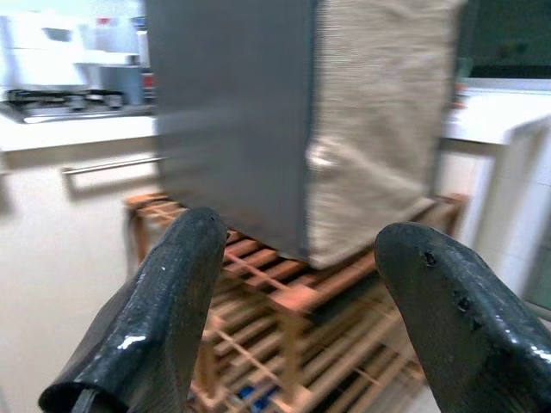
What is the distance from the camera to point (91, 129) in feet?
2.254

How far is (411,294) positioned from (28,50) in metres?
1.050

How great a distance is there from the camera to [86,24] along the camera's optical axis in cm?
89.4

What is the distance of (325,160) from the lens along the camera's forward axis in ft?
1.405

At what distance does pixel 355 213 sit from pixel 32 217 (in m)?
0.593

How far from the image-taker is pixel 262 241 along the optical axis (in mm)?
559

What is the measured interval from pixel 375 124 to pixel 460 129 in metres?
0.434

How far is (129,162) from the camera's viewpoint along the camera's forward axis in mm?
749

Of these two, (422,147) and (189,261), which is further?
(422,147)

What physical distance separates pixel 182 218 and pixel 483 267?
0.069m

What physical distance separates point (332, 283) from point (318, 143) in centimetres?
19.7

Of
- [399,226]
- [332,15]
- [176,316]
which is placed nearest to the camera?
[176,316]

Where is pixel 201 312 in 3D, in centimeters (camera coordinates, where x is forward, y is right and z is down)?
(8.0, -1.7, 2.5)

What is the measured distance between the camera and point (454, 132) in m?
0.792

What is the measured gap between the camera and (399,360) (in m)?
0.855

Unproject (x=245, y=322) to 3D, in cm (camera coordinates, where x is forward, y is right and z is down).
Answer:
(69.7, -5.8, 24.1)

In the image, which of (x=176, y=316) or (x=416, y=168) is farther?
(x=416, y=168)

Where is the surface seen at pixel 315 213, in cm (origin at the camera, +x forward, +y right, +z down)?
(45.1, 5.3, 1.5)

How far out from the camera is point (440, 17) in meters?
0.523

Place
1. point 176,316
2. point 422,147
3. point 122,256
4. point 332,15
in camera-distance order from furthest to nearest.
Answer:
point 122,256 → point 422,147 → point 332,15 → point 176,316

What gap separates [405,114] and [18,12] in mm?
921

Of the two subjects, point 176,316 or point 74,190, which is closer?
point 176,316

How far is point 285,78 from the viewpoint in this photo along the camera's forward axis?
43.0 centimetres
